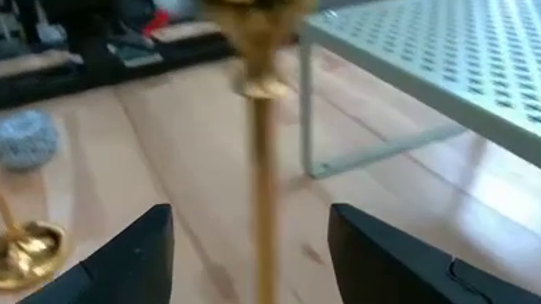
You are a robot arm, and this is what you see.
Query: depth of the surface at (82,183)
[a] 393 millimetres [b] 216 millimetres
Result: a
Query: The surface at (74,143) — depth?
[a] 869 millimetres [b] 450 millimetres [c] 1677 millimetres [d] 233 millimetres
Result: b
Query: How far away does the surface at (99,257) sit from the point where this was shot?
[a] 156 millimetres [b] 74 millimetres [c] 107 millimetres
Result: b
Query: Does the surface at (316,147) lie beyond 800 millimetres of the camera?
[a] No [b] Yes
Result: a
